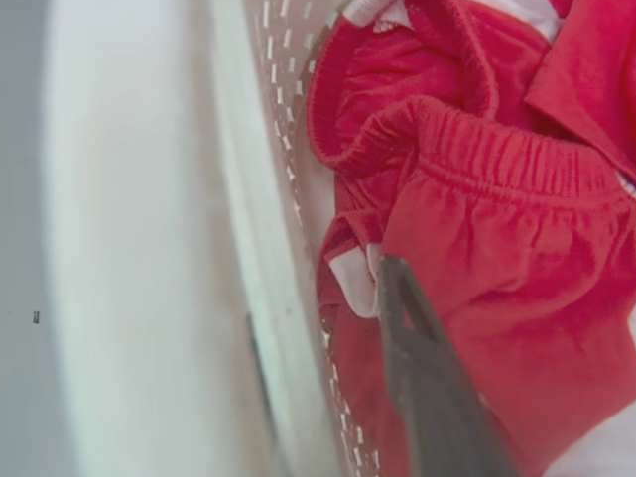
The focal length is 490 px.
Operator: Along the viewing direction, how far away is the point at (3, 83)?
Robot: 451 mm
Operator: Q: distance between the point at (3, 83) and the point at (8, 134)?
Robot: 48 mm
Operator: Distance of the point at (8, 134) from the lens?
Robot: 445 mm
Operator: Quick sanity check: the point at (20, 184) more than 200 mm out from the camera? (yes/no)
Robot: yes
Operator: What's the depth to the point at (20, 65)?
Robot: 453 mm
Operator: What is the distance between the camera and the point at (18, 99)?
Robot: 450 mm
